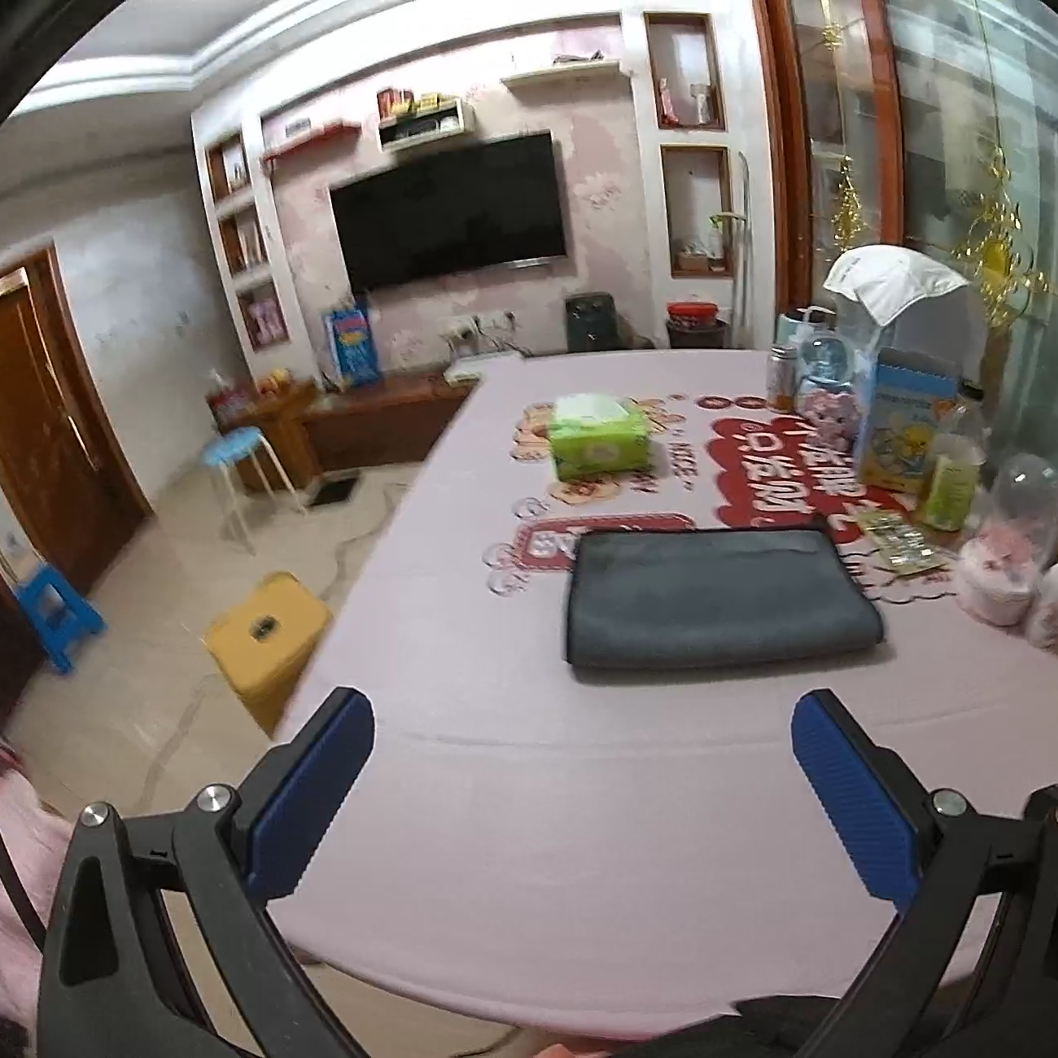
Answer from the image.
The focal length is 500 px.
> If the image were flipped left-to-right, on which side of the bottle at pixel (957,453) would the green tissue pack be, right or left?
right
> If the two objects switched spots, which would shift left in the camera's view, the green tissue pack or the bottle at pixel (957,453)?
the bottle
